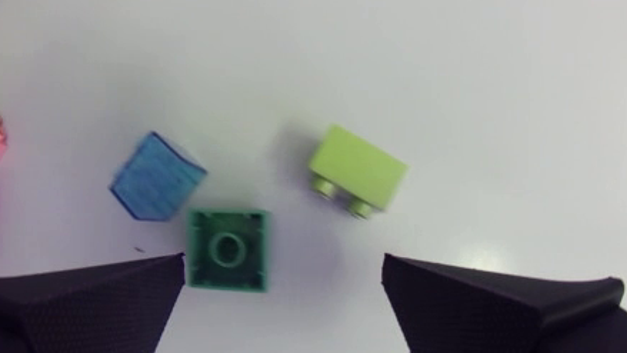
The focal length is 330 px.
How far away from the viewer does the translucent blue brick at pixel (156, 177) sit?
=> 0.117 m.
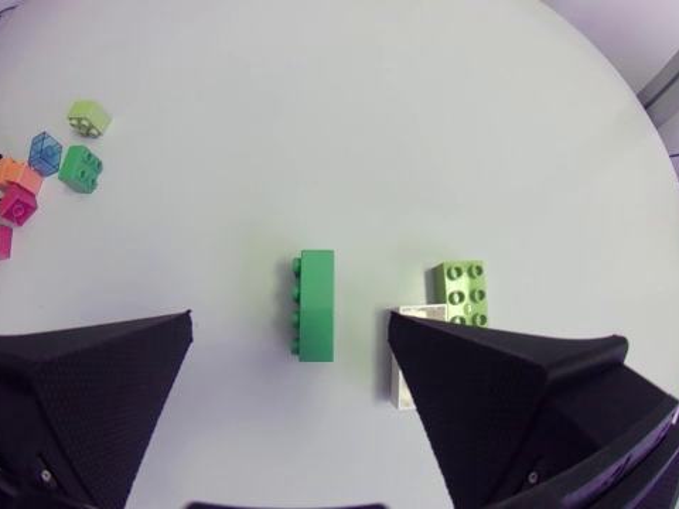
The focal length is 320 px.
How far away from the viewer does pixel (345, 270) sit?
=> 0.212 m.
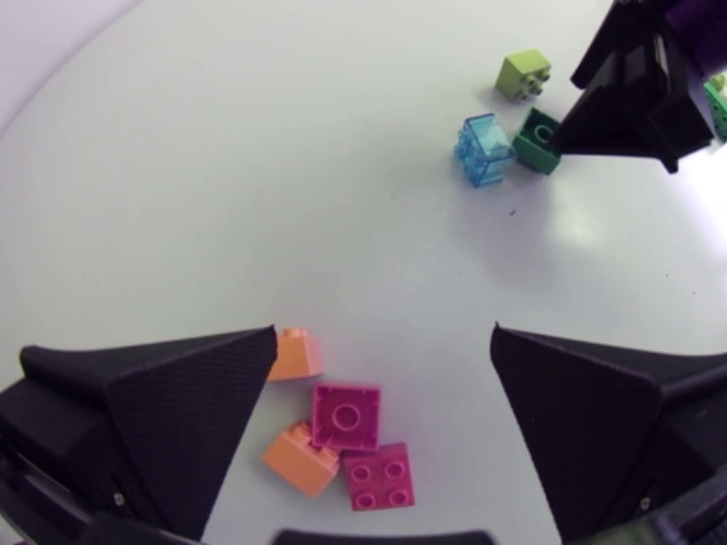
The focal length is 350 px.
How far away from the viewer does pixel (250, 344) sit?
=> 0.096 m.
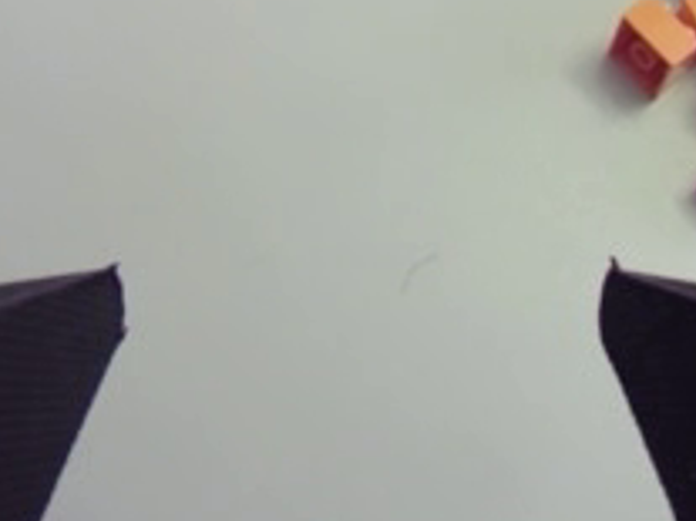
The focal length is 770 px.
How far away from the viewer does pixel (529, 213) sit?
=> 0.304 m.
